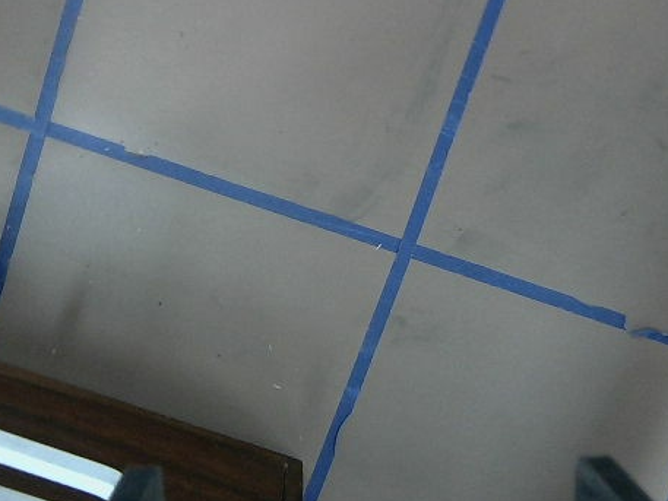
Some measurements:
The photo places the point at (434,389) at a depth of 0.46 m.
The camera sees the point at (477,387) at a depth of 0.46 m.
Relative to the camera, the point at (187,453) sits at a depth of 0.43 m.
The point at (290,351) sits 0.45 m from the camera.
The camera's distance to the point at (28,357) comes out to 0.45 m.
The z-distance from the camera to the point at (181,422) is 0.46 m.
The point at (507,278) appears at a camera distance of 0.45 m.
